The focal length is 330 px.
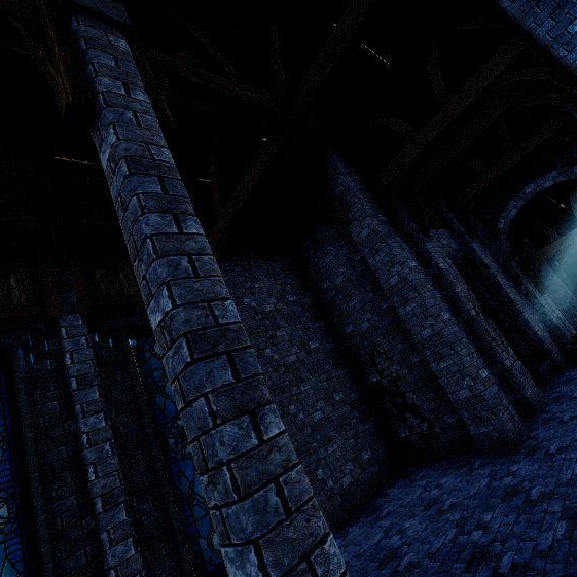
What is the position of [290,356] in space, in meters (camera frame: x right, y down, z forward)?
(0.07, 1.80, 8.77)

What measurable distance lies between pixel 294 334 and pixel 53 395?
214 inches

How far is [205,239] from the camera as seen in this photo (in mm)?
2715

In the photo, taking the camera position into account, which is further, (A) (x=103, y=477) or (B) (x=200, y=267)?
(A) (x=103, y=477)

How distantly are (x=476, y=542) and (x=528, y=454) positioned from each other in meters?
2.59

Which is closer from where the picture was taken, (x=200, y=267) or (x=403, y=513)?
(x=200, y=267)

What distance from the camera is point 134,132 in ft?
9.61

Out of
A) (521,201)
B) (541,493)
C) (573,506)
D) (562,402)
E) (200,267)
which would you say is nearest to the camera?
(200,267)

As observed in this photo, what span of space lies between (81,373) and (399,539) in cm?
605

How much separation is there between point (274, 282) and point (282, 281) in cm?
33

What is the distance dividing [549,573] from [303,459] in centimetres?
485

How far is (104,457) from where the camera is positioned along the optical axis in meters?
5.50

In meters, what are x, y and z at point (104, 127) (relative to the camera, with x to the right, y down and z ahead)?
(-1.61, -1.42, 2.93)

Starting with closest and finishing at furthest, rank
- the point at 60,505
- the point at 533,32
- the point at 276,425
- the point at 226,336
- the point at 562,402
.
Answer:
the point at 276,425, the point at 226,336, the point at 60,505, the point at 533,32, the point at 562,402

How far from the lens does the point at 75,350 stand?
6094 mm

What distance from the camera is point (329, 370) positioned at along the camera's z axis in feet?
30.4

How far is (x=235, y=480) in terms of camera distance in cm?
188

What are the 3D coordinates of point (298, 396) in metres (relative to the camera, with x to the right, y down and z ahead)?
(0.27, 2.69, 8.24)

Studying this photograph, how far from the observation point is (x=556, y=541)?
141 inches

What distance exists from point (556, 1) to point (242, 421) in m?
8.19

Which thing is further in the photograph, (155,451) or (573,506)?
(155,451)

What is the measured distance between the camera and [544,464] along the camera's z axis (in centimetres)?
531

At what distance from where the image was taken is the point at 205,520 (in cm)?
621
